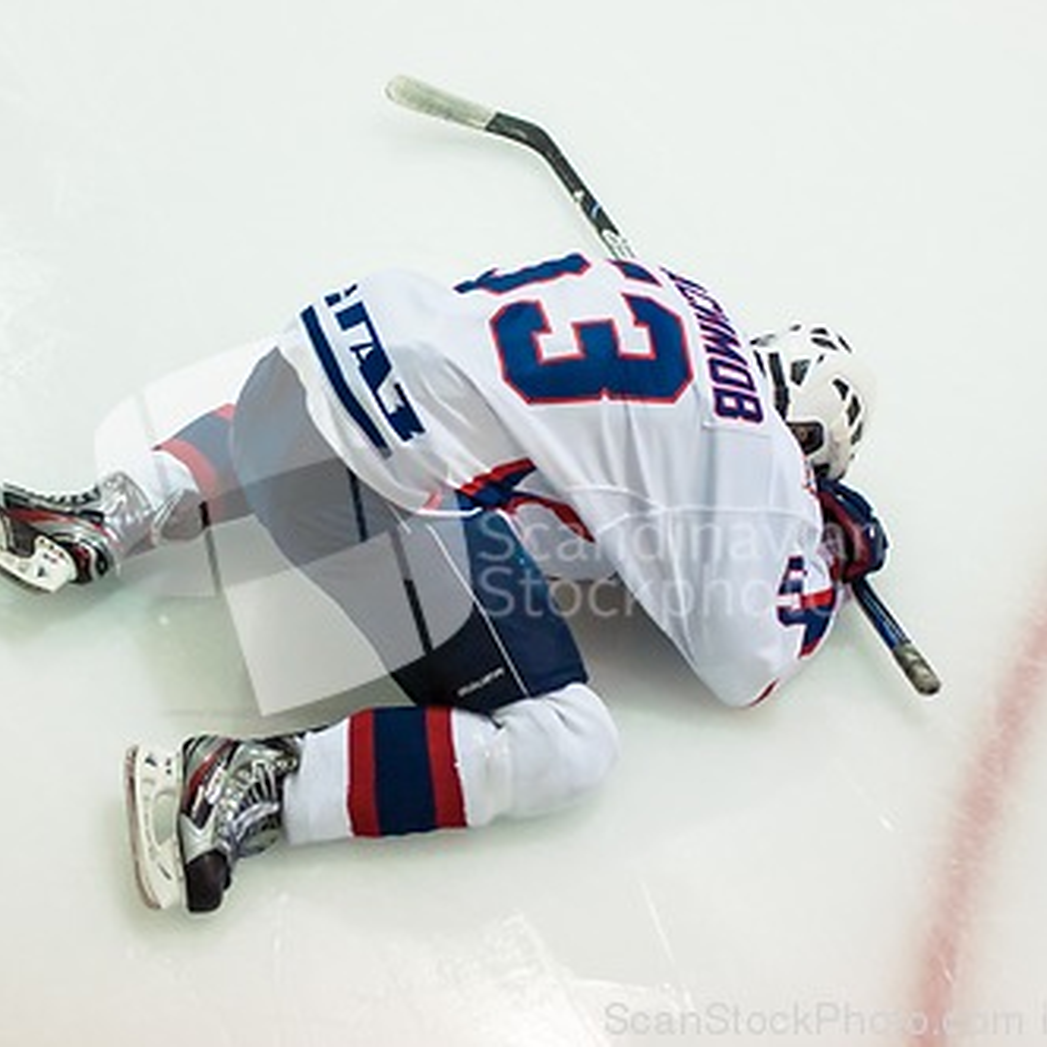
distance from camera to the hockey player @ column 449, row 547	3.96 m.
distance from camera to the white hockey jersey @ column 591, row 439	3.95 m.
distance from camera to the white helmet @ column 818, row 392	4.30 m.
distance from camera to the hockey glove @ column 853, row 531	4.36 m.
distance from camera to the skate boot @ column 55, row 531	4.21 m.
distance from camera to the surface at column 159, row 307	4.93 m.
